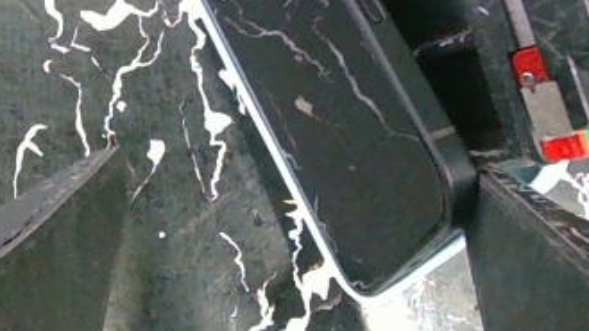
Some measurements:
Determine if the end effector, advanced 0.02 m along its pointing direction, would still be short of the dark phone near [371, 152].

no

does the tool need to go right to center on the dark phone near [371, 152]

yes

